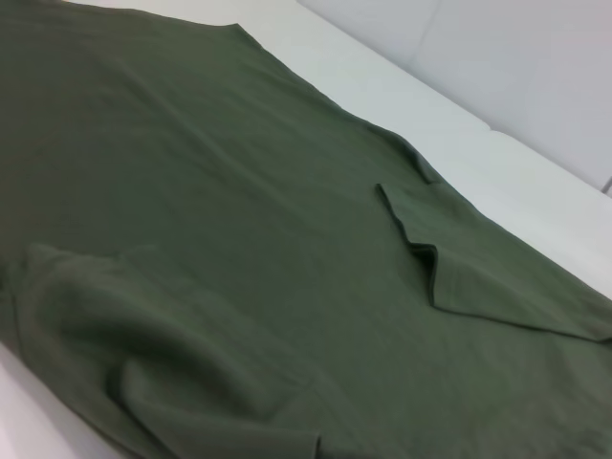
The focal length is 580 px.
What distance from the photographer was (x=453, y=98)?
983 millimetres

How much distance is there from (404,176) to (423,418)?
31.9 cm

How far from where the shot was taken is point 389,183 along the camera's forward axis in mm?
560

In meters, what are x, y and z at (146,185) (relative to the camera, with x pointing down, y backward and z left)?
(-0.033, -0.400, 0.105)

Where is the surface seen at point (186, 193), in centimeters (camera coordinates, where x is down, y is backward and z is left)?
(-2.8, -41.1, 7.9)

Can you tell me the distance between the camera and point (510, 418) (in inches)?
13.31

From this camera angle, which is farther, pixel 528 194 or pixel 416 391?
pixel 528 194

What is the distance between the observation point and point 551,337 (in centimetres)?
43.3

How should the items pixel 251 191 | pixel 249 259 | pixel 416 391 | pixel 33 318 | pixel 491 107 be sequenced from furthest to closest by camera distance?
pixel 491 107
pixel 251 191
pixel 249 259
pixel 416 391
pixel 33 318

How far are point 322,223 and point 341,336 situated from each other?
0.13 metres

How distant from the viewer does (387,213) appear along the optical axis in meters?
0.51

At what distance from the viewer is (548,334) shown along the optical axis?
1.428 feet

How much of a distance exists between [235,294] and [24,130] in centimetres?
19.3

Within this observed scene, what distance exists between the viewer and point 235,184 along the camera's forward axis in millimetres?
450

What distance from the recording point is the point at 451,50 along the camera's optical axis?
38.38 inches

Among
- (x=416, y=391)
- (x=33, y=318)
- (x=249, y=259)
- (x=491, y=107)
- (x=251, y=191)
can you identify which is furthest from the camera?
(x=491, y=107)

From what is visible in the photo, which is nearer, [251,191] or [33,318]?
[33,318]

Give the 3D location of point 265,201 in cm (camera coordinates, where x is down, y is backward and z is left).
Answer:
(-2.5, -44.4, 2.6)

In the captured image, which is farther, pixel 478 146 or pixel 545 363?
pixel 478 146

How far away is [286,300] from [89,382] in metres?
0.13

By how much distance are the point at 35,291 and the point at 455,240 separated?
345 mm

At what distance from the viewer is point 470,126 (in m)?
0.88

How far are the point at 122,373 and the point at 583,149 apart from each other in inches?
31.37
